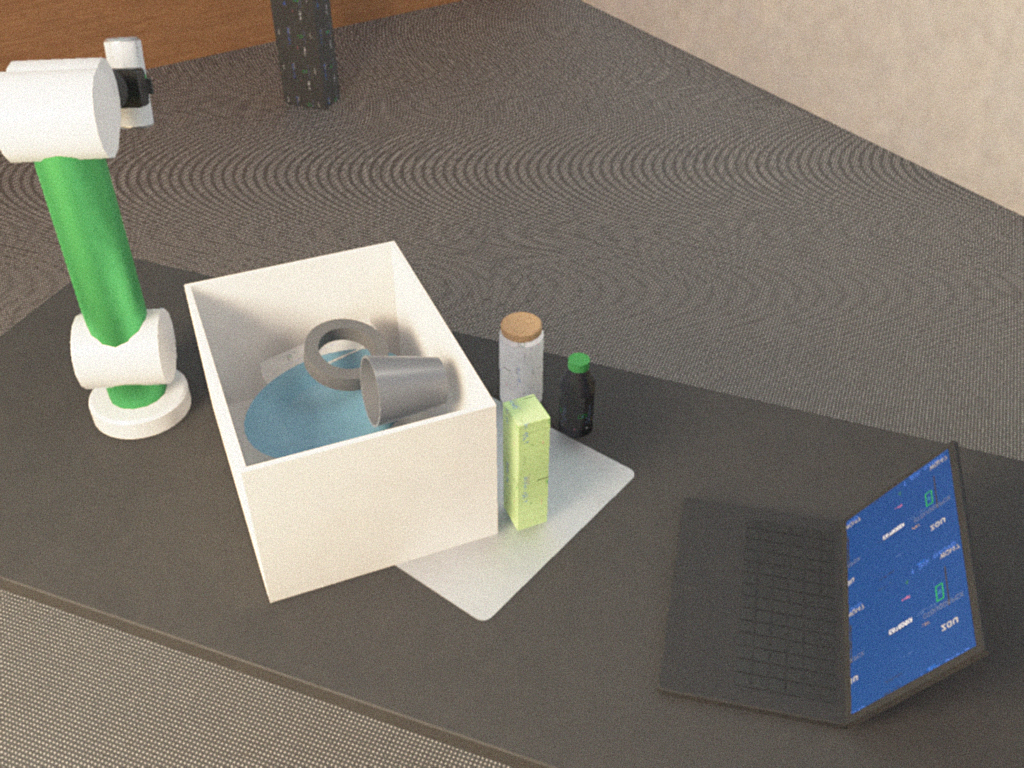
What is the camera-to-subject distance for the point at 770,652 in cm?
120.4

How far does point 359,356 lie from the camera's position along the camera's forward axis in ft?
4.766

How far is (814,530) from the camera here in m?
1.351

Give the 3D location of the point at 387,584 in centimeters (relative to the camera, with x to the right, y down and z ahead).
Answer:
(-15.6, 25.0, 129.8)

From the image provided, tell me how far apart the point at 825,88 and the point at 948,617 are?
10.722 feet

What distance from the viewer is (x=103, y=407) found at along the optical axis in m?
1.509

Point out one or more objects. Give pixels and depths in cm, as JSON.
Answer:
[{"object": "bottle", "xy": [577, 397], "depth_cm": 145.9}, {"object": "cup", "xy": [401, 386], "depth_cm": 126.1}]

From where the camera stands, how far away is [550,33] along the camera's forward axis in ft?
15.455

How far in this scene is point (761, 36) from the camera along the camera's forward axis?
4.138 metres

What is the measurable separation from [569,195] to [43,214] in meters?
1.754

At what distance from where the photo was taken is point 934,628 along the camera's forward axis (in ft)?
3.573

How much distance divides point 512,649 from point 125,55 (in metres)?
1.057

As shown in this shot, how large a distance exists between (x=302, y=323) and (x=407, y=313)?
156 millimetres

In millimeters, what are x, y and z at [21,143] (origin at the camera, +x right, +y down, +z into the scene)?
(-580, -284, 1228)

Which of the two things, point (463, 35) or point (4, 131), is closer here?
point (4, 131)

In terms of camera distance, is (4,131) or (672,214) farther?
(672,214)

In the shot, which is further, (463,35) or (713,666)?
(463,35)

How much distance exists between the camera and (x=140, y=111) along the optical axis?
1605 mm
